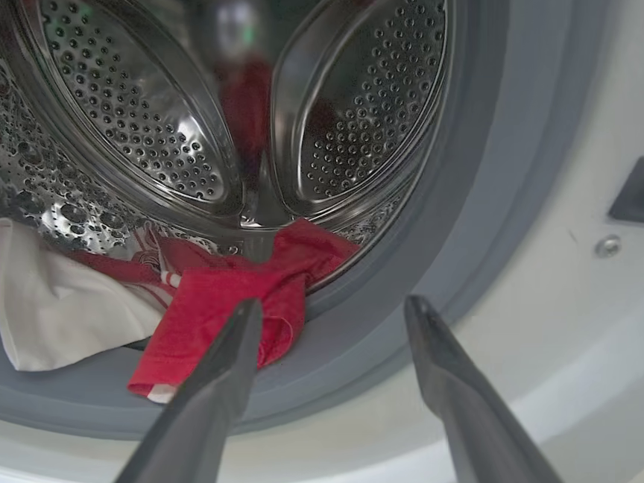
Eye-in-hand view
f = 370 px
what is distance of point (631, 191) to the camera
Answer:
12.0 centimeters.
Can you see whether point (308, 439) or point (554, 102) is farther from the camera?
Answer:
Point (308, 439).
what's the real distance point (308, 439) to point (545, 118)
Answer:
20.9 centimeters.
